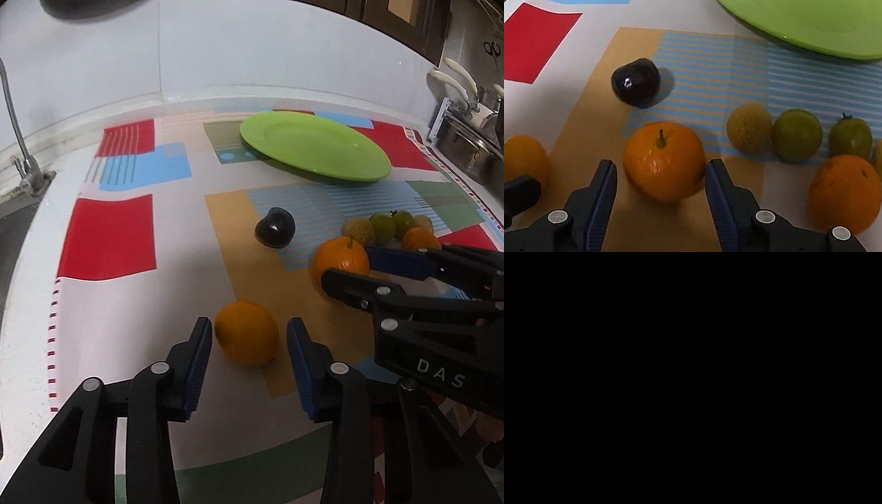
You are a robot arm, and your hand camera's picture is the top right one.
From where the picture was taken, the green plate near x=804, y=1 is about twenty-two centimetres away.
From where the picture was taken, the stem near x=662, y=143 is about eleven centimetres away.
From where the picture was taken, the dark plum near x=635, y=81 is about sixteen centimetres away.
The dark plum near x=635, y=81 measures three centimetres across.
